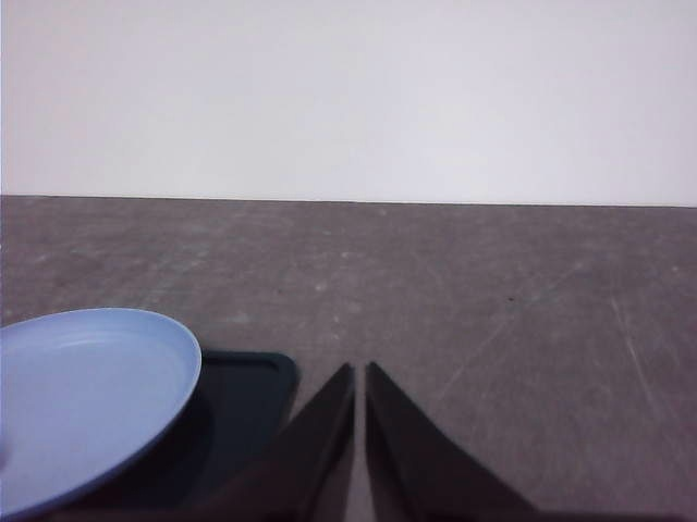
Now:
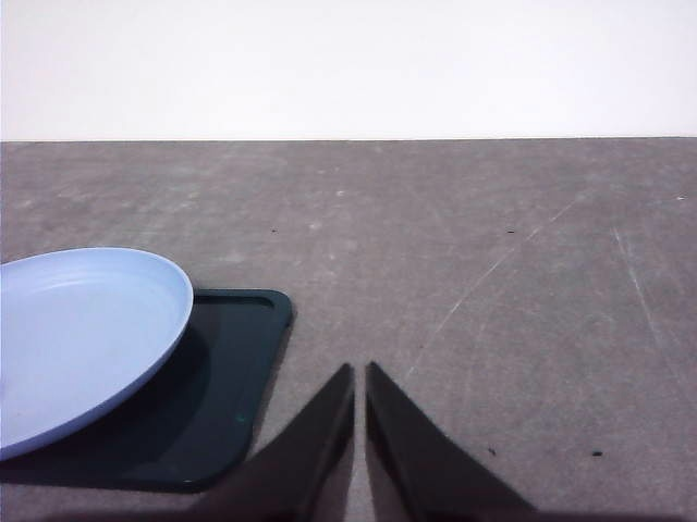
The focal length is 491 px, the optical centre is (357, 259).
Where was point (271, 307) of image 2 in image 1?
[276, 370]
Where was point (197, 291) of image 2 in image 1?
[205, 353]
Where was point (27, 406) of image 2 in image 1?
[35, 467]
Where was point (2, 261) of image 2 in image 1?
[13, 320]
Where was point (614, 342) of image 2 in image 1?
[613, 414]
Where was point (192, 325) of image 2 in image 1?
[200, 387]
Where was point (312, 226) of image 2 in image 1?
[317, 288]
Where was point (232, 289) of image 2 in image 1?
[239, 351]
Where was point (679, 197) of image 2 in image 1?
[674, 267]
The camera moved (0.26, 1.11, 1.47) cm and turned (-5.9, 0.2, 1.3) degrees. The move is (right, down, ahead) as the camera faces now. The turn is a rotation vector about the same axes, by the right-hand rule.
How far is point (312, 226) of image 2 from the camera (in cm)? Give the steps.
Same point in image 1: (317, 288)
Lens distortion: small
Without the rotation = (317, 288) rotated by (5.9, -0.2, -1.3) degrees = (315, 238)
Parallax in y = 238 − 226 = 12 px
Pixels from centre = 238 − 259 = -21 px
Depth = (focal length × move down − pixels from centre × move ahead) / parallax = (491 × 1.11 − (-21) × 1.47) / 12 = (545.01 − (-30.87)) / 12 = 575.88 / 12 = 48.0 cm
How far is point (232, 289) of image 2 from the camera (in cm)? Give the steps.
Same point in image 1: (239, 351)
Lens distortion: small
Without the rotation = (239, 351) rotated by (5.9, -0.2, -1.3) degrees = (240, 302)
Parallax in y = 302 − 289 = 13 px
Pixels from centre = 302 − 259 = 43 px
Depth = (focal length × move down − pixels from centre × move ahead) / parallax = (491 × 1.11 − 43 × 1.47) / 13 = (545.01 − 63.21) / 13 = 481.8 / 13 = 37.1 cm
